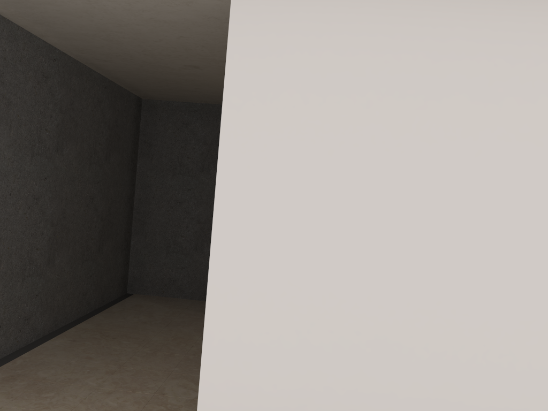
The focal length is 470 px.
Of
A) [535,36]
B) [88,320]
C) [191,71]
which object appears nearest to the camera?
[535,36]

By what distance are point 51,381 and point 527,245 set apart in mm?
3096

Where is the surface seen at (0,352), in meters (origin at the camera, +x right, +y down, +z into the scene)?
(-2.08, 1.11, 3.60)

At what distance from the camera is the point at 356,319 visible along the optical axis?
2134mm

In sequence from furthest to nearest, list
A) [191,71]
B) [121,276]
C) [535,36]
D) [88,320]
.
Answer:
[121,276] → [88,320] → [191,71] → [535,36]

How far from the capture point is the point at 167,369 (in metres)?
3.68

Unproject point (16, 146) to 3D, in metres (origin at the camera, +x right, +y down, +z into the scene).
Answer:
(-1.94, -0.44, 3.59)

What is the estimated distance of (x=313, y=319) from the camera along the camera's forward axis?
2.15m

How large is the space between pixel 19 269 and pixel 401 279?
10.1 feet

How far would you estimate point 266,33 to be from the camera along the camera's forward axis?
214cm

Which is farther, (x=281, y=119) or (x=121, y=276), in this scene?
(x=121, y=276)

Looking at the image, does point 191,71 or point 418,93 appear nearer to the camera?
point 418,93

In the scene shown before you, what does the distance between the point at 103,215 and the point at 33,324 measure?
1494 millimetres

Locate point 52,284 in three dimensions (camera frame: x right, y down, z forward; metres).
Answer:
(-1.99, 0.71, 4.27)

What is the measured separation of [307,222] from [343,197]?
0.20 m

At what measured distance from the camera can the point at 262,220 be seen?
2.16 metres

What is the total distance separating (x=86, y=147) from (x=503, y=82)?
387 cm

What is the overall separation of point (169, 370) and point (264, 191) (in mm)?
2151

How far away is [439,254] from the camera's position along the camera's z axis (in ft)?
6.89

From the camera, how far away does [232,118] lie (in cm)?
216

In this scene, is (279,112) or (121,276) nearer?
(279,112)

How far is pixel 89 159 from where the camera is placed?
15.6 feet

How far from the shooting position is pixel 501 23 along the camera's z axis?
2066mm
